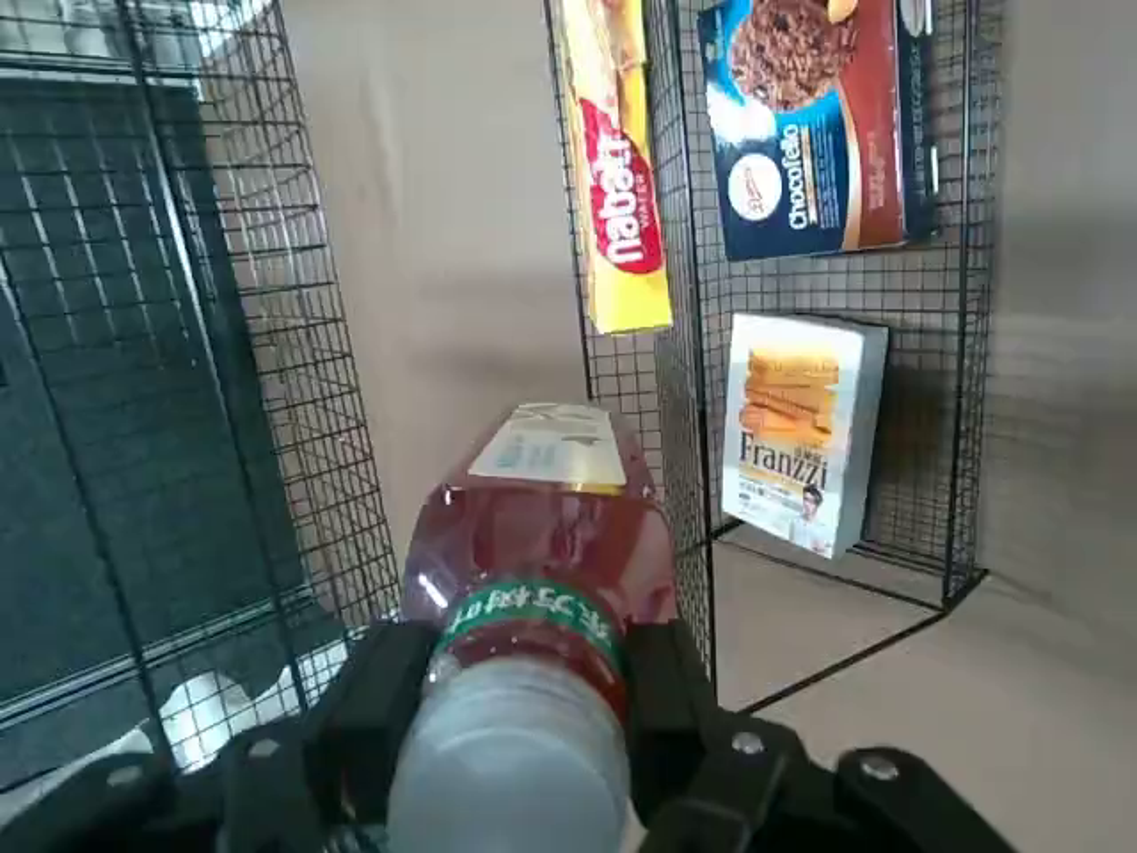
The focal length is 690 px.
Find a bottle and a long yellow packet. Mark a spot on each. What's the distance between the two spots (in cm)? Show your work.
Bottle: at (503, 777), depth ≈ 9.5 cm
Long yellow packet: at (626, 271), depth ≈ 32.4 cm
Offset in the image plane ≈ 12.9 cm
Depth offset = 32.4 - 9.5 = 22.9 cm
Straight-line distance = √(offset in the image plane² + depth offset²) = √(12.9² + 22.9²) = 26.3 cm
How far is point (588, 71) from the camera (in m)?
0.300
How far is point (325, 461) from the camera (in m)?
1.340
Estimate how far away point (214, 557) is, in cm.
161.1
